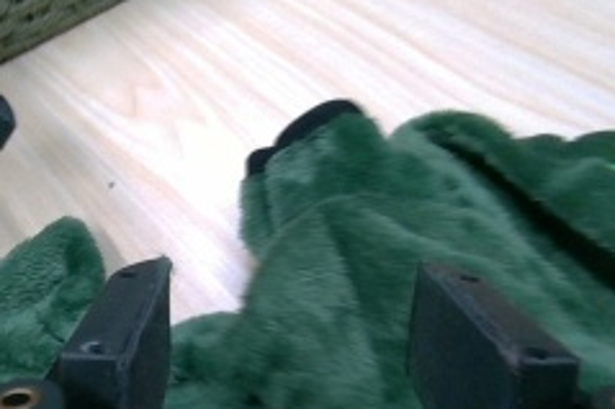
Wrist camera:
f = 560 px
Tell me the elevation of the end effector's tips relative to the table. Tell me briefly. I'd estimate 0.085 meters.
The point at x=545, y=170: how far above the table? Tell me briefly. Its height is 0.045 meters.
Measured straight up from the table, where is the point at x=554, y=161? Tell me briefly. Its height is 0.044 meters.
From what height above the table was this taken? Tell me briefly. It's 0.182 meters up.
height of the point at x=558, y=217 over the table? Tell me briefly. Its height is 0.043 meters.
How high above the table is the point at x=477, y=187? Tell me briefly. It's 0.040 meters up.
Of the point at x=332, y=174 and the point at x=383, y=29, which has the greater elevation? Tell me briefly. The point at x=332, y=174 is higher.
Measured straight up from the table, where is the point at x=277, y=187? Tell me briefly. Its height is 0.040 meters.
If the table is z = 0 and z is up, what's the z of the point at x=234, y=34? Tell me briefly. It's 0.000 meters up.
